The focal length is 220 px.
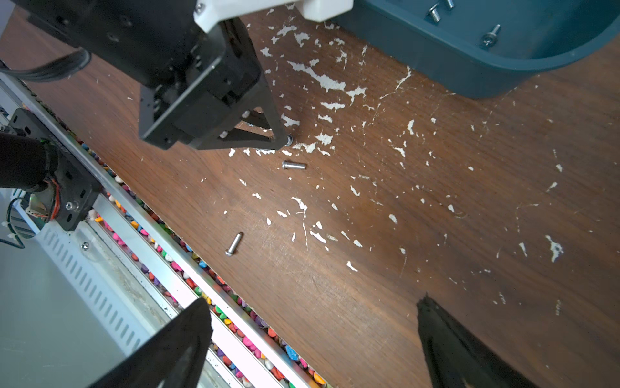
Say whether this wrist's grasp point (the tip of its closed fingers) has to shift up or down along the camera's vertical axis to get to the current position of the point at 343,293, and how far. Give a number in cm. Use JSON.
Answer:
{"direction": "down", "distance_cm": 4.0}

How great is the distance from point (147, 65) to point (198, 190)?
6.47 inches

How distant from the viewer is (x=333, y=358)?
200 mm

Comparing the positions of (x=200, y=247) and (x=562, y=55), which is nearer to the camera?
(x=562, y=55)

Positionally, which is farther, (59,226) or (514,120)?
(59,226)

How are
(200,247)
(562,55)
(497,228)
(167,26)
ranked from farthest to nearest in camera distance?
(200,247) > (497,228) > (562,55) > (167,26)

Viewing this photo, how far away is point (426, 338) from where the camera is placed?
0.087 m

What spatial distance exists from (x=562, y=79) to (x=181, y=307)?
40.9cm

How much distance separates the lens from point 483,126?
18.3 centimetres

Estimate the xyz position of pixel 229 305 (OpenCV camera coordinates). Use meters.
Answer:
(-0.087, 0.114, 0.228)

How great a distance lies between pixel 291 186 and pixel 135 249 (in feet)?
0.670

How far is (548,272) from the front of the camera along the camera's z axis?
0.547 ft

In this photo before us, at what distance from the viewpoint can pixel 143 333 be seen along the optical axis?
0.241m

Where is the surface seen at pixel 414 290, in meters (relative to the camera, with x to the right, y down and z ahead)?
(0.089, 0.082, 0.188)

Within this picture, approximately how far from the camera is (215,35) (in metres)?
0.105

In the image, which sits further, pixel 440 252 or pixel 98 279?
pixel 98 279

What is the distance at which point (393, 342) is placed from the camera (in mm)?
189

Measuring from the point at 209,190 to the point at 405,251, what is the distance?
0.684ft

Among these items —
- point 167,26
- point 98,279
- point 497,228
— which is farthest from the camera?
point 98,279

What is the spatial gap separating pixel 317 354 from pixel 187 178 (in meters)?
0.220

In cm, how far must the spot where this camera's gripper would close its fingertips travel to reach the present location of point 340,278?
11.4

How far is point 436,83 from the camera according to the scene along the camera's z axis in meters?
0.195

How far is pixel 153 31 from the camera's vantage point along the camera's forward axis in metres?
0.094

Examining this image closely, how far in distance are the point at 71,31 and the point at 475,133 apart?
25.0 centimetres

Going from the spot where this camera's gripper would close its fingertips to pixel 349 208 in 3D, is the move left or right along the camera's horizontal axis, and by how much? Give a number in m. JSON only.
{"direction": "right", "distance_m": 0.036}

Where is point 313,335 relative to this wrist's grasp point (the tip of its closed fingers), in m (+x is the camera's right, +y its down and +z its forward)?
(0.001, 0.079, 0.110)

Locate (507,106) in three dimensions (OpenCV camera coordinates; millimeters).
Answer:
(162, -64, 180)
